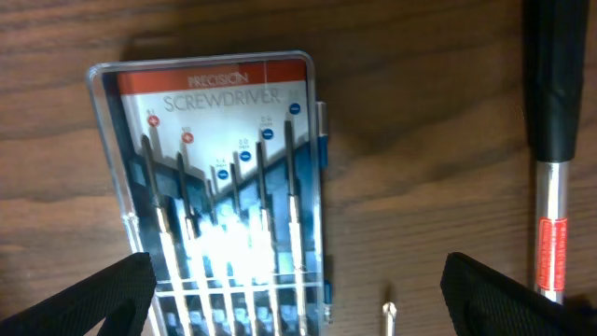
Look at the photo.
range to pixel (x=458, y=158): 4.7 in
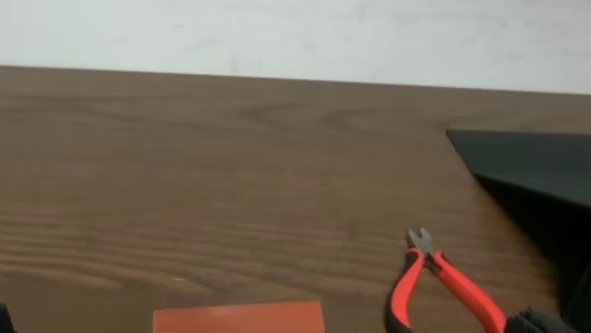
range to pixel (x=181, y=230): 14.5 in
